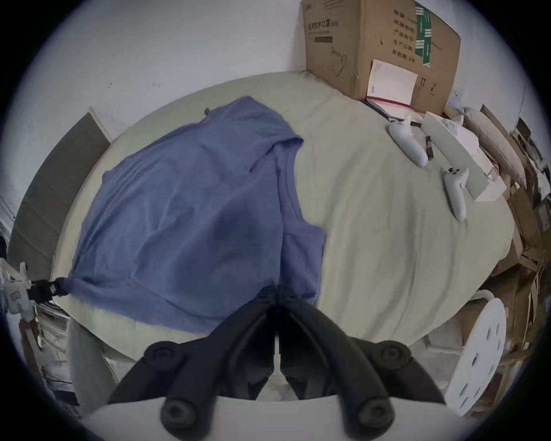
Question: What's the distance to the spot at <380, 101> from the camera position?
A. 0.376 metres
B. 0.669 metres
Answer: A. 0.376 metres

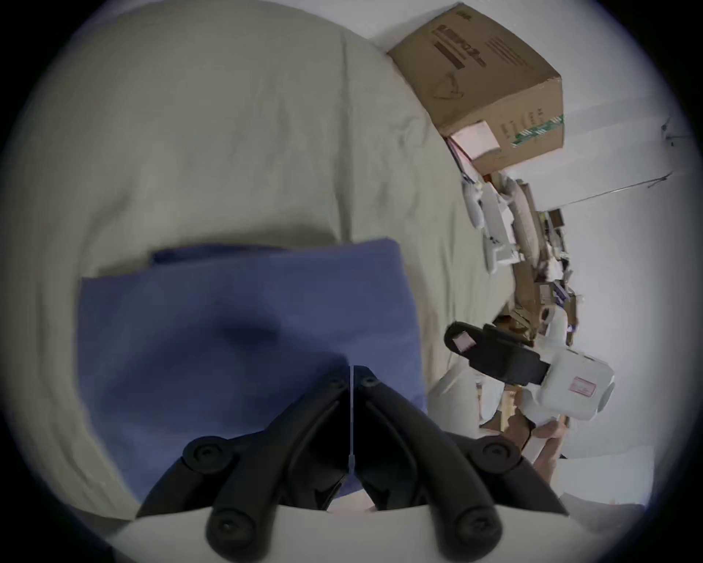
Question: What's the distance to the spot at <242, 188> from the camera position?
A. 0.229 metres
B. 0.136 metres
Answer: B. 0.136 metres

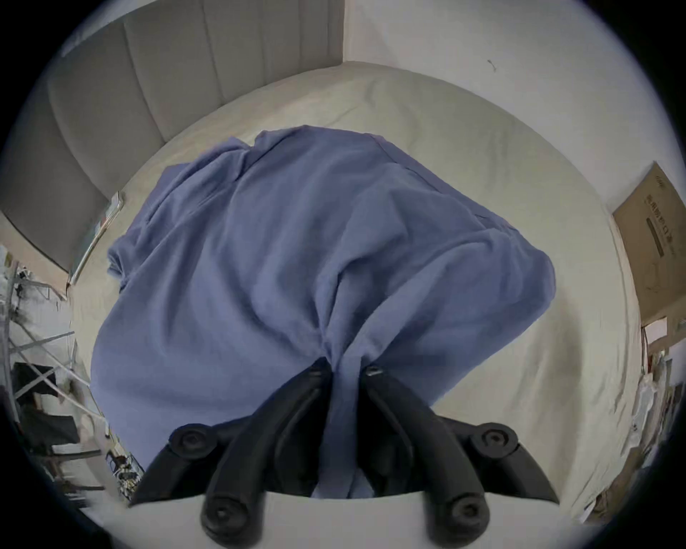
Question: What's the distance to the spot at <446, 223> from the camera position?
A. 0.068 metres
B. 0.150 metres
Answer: B. 0.150 metres

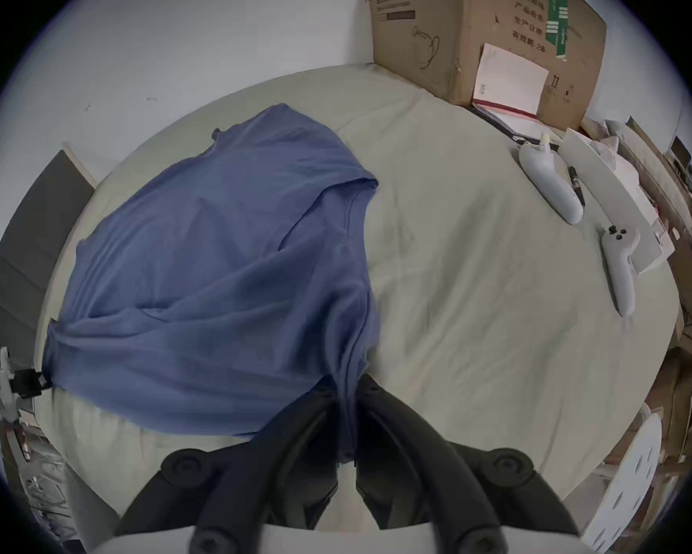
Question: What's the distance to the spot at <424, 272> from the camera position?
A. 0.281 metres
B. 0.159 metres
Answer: B. 0.159 metres

